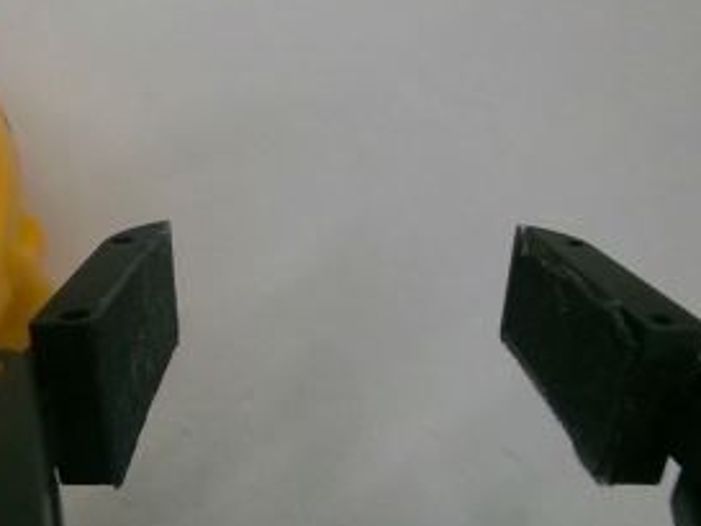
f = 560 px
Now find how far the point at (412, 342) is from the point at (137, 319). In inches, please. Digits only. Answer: 4.0
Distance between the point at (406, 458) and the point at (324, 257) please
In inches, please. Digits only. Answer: 2.6
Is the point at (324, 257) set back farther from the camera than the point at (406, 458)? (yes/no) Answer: yes
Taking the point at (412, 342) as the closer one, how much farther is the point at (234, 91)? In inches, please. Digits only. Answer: 1.3
